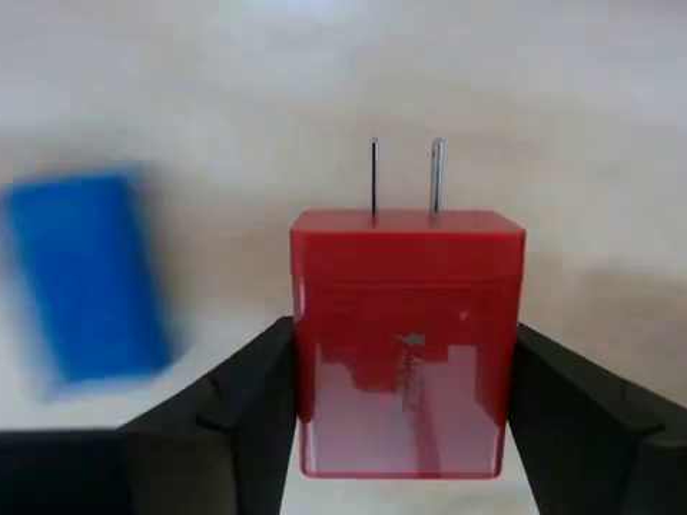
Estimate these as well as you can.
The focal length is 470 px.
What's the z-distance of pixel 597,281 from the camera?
approximately 14.8 cm
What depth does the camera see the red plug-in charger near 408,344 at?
approximately 8.8 cm
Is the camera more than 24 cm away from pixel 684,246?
no
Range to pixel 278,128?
approximately 14.2 cm
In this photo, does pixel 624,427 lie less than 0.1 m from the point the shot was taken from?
yes
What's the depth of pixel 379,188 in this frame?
approximately 14.5 cm
